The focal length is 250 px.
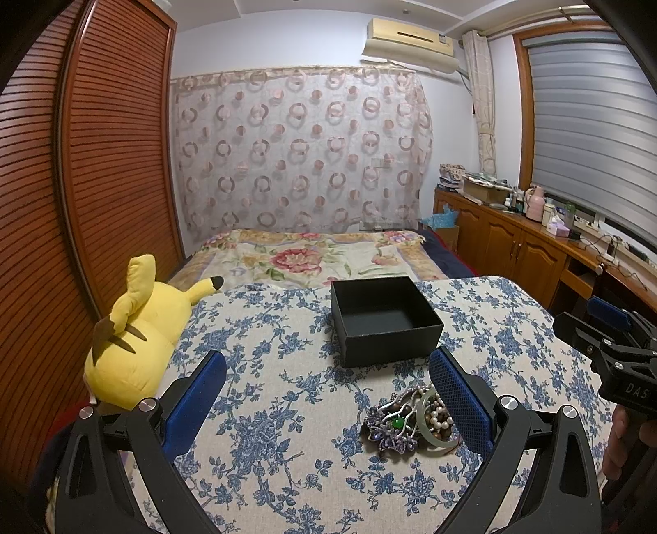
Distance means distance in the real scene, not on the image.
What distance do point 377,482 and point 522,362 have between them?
0.906 ft

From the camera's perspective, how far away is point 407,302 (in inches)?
15.66

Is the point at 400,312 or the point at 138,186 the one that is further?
the point at 138,186

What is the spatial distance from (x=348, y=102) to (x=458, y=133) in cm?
111.6

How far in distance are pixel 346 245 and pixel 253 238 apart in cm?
54.8

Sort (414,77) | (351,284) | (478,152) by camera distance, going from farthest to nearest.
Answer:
(478,152)
(414,77)
(351,284)

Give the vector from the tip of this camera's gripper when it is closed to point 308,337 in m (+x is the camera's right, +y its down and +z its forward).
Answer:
(-0.028, 0.049, 0.228)

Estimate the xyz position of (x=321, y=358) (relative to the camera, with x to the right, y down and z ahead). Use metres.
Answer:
(-0.009, 0.104, 0.321)

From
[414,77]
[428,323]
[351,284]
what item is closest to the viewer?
[428,323]

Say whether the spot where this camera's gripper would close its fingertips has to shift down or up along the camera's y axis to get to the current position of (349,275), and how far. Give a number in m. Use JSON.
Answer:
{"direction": "up", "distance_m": 0.053}

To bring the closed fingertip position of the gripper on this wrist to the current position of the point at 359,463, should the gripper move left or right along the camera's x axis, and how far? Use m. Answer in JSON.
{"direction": "right", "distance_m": 0.030}

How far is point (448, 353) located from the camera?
9.8cm

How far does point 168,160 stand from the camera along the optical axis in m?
1.016

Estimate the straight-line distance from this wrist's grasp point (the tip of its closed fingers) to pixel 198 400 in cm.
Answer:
7.2

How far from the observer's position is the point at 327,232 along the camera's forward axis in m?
2.285

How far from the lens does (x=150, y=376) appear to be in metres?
0.415

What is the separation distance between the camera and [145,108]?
70.0 centimetres

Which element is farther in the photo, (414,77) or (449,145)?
(449,145)

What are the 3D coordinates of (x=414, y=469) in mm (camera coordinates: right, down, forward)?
(83, 184, 184)

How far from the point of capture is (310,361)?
12.48 inches

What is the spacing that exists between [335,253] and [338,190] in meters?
1.012

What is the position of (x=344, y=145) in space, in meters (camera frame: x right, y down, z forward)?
(0.142, -1.144, 1.938)

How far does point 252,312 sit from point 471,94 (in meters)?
2.797

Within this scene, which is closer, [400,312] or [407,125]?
[400,312]

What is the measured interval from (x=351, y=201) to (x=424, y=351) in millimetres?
2029

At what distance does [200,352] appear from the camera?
0.321 metres

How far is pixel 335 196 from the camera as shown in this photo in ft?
7.028
